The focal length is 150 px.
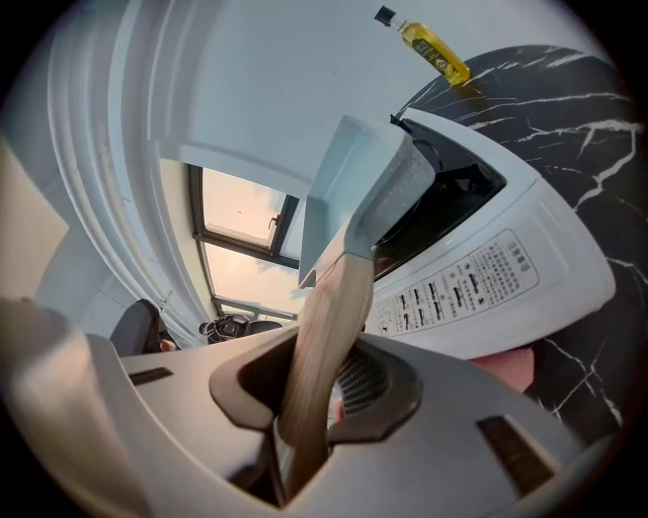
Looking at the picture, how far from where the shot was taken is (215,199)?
116.7 centimetres

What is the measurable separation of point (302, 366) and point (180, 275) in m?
2.311

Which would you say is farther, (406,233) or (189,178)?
(189,178)

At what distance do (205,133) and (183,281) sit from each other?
74.02 inches

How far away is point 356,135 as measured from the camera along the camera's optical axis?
0.163 m

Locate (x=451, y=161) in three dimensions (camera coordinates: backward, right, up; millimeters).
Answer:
(-107, 123, 90)

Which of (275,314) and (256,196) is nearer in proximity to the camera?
(256,196)

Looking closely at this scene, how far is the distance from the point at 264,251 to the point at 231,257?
1.702 feet

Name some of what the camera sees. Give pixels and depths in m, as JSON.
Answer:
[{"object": "wooden handle", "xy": [329, 313], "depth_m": 0.069}]

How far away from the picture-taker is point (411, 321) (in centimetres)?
11.5

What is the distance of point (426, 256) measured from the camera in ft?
0.397

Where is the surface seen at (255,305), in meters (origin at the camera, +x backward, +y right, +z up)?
(-2.763, -1.286, -0.959)

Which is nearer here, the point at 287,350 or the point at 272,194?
the point at 287,350

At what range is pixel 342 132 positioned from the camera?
0.165 metres

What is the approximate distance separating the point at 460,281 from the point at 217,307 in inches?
143.95

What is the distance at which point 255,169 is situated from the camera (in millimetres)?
730

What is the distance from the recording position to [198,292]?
185.7 cm

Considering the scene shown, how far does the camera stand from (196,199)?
1097 millimetres
